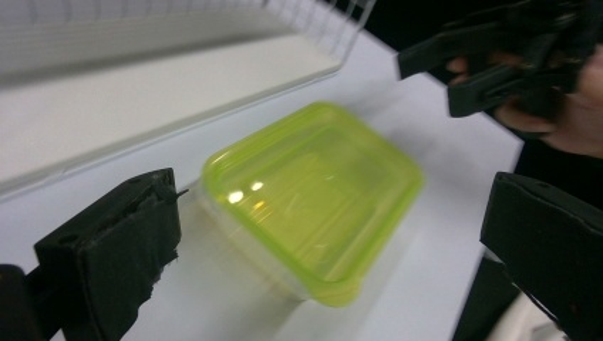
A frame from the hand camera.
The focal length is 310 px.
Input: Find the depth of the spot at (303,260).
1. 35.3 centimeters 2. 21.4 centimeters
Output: 2.
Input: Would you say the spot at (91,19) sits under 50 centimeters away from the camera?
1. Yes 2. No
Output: 1.
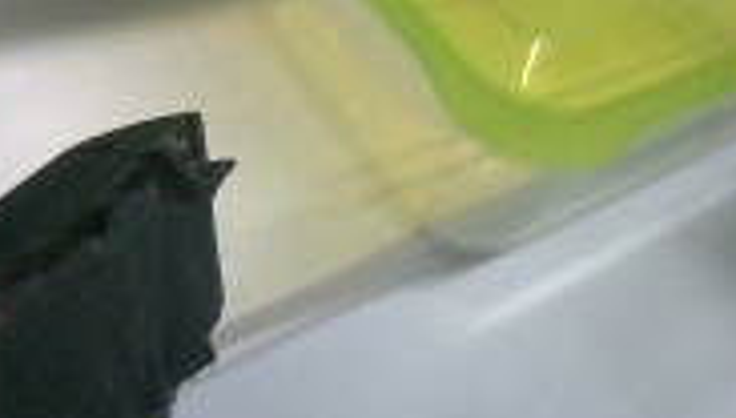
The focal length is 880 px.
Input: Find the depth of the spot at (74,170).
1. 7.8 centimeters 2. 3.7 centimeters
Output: 1.
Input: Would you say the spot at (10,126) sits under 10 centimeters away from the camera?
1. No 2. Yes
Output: 1.
